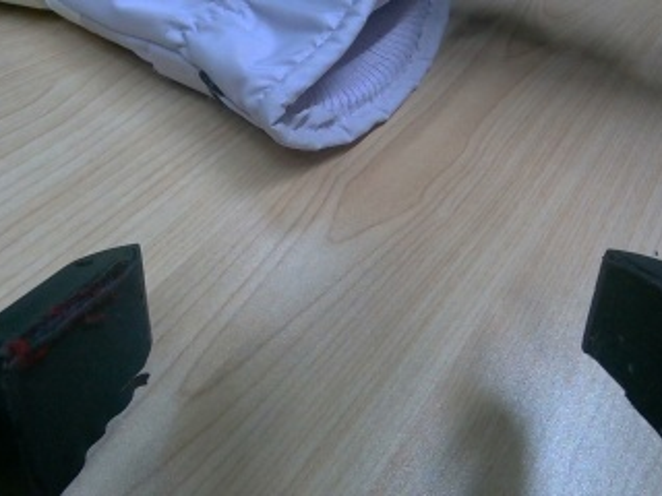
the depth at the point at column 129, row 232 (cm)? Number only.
13.5
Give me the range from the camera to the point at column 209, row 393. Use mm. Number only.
108
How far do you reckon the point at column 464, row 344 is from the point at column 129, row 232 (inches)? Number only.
4.0
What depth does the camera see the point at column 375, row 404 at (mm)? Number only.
109
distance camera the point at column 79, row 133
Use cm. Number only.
15.9
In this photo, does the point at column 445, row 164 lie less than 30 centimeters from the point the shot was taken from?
Yes
